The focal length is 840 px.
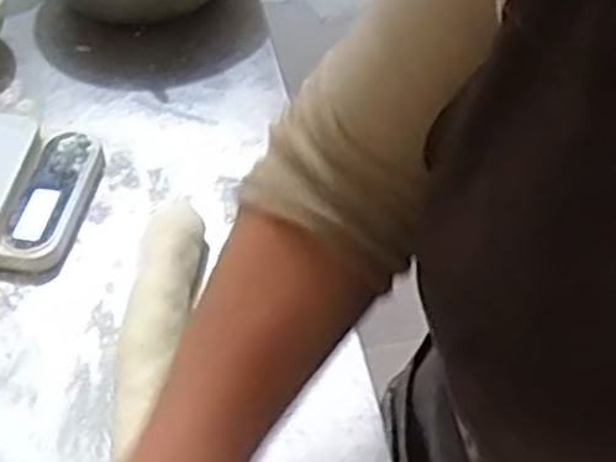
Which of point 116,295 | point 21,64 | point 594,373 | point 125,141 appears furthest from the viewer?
point 21,64

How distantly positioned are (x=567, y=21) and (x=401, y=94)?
5.72 inches

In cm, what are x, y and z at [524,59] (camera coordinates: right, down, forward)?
(5.9, -4.8, 23.6)

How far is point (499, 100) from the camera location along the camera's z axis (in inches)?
9.80

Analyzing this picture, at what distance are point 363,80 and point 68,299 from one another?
0.35 m

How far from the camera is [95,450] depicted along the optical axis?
0.56 m

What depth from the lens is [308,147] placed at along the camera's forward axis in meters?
0.39

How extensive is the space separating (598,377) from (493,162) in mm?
66

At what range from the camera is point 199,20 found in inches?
33.87

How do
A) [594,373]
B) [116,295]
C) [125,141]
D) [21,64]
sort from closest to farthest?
1. [594,373]
2. [116,295]
3. [125,141]
4. [21,64]

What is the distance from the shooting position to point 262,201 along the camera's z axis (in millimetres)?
394

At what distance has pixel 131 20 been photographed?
0.85m

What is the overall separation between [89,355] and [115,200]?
0.500 feet

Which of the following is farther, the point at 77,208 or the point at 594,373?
the point at 77,208

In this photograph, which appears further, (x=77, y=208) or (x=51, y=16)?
(x=51, y=16)

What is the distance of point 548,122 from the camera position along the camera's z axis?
0.23m

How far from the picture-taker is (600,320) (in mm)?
225

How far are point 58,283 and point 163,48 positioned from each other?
1.004 feet

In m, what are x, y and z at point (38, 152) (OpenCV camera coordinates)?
(-0.232, -0.067, 0.697)

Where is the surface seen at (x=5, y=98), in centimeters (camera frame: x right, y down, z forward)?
(-29.3, -12.8, 77.5)

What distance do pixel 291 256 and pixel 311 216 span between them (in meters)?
0.02

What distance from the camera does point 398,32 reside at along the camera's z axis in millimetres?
354
